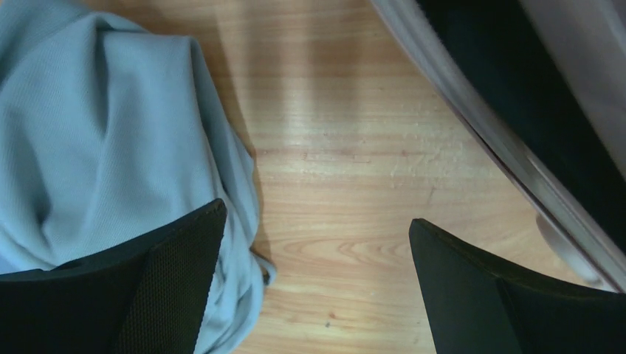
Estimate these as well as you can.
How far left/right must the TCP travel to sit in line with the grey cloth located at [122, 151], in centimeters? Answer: 9.7 centimeters left.
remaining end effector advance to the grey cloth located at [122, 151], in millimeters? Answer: 28 millimeters.
